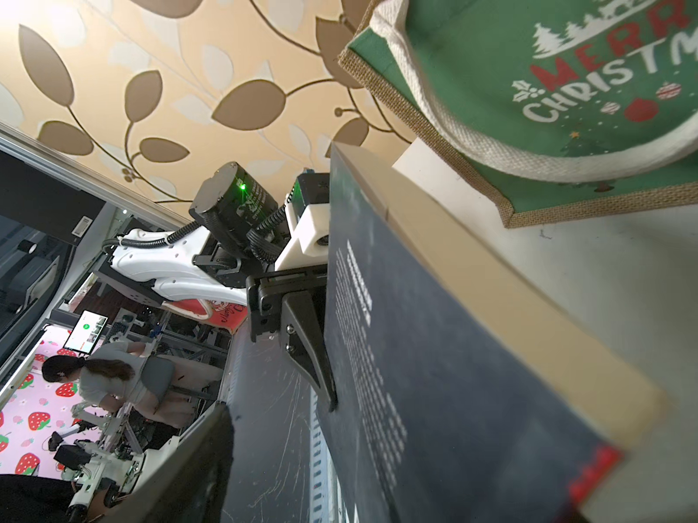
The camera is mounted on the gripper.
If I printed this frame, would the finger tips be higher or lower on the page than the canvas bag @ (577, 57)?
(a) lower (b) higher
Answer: a
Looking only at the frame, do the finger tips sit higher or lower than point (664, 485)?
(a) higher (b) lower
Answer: a
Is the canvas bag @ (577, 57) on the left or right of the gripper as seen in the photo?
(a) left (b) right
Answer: b
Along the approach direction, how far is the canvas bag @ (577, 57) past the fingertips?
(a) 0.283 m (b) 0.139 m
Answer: b
